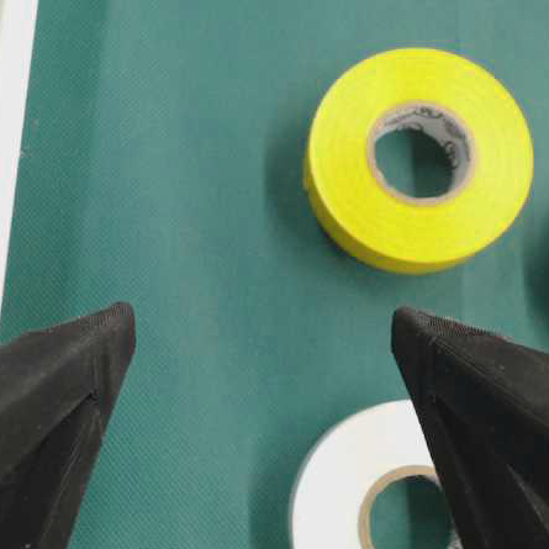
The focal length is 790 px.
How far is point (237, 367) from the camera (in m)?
0.259
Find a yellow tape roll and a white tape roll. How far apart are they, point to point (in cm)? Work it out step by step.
Yellow tape roll: pixel (432, 91), depth: about 26.2 cm
White tape roll: pixel (376, 447), depth: about 23.9 cm
Offset across the image: about 11.6 cm
Depth offset = 26.2 - 23.9 = 2.3 cm
Distance = sqrt(offset across the image^2 + depth offset^2) = sqrt(11.6^2 + 2.3^2) = 11.8 cm
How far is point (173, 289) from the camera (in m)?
0.263
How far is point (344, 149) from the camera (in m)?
0.256
